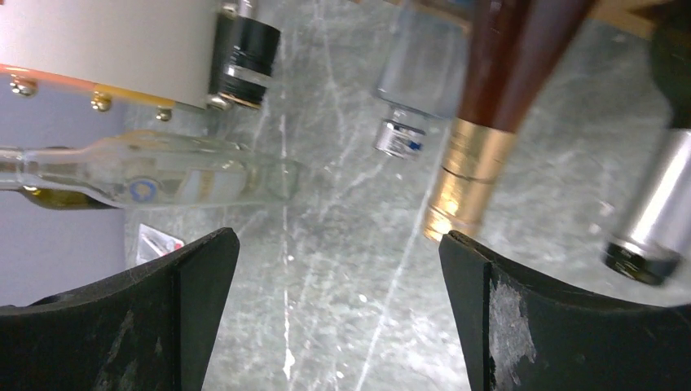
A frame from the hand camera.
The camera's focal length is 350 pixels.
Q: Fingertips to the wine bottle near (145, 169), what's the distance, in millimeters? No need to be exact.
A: Close to 296 mm.
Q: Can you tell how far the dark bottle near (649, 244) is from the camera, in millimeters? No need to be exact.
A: Close to 161 mm.
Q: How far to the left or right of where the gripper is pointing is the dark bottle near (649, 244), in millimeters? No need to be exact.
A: Looks like 143 mm to the right.
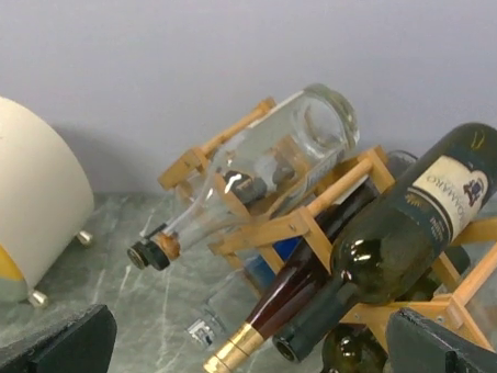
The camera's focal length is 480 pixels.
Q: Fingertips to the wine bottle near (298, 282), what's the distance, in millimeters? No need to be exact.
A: Close to 338 mm.
